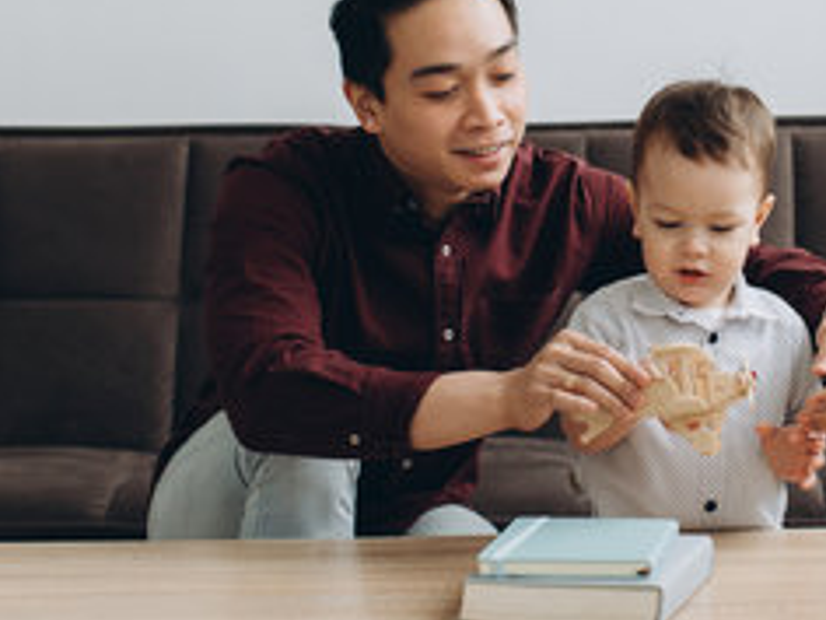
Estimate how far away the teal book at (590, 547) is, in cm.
139.6
